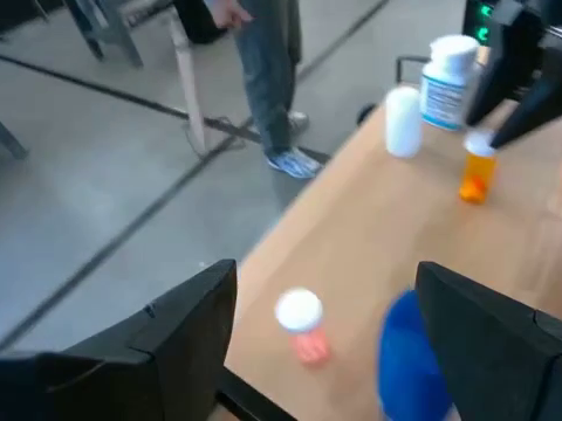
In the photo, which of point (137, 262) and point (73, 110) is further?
point (73, 110)

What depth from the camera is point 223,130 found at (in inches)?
91.54

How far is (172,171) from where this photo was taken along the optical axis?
2.142 metres

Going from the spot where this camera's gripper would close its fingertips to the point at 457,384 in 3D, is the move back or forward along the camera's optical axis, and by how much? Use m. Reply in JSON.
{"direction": "back", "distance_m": 0.025}

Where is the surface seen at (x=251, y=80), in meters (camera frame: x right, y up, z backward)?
(-0.113, 0.499, -1.459)

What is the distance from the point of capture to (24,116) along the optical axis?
2.980m

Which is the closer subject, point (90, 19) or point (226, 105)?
point (226, 105)

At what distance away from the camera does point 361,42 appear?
2777 mm

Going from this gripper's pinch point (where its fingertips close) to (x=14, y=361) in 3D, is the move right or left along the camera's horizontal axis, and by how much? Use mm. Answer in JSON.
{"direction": "left", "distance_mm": 40}

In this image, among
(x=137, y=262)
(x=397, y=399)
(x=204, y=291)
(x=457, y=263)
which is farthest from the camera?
(x=137, y=262)

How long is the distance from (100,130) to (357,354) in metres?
2.755

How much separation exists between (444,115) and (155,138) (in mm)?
2275

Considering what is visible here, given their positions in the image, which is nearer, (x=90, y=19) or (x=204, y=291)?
(x=204, y=291)

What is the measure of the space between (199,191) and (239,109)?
0.744 metres

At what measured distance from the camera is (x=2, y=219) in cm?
215.4

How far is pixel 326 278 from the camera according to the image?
11.91 inches

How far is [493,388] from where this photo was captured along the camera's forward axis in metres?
0.071

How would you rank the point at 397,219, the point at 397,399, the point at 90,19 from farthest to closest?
the point at 90,19 → the point at 397,219 → the point at 397,399

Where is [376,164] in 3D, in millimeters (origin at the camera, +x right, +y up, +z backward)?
(97, 47, -381)

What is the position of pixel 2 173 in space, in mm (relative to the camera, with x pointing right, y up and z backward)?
(-1766, 234, -2481)

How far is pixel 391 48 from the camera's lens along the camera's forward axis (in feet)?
8.587

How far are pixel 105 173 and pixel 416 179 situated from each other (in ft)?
7.308

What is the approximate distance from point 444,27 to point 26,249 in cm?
297.8

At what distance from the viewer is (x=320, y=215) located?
35.1cm

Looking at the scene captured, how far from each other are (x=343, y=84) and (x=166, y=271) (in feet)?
5.202

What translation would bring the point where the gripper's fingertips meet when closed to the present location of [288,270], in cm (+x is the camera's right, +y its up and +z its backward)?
(-0.9, -3.0, -20.8)

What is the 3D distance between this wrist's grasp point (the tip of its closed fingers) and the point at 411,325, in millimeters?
85
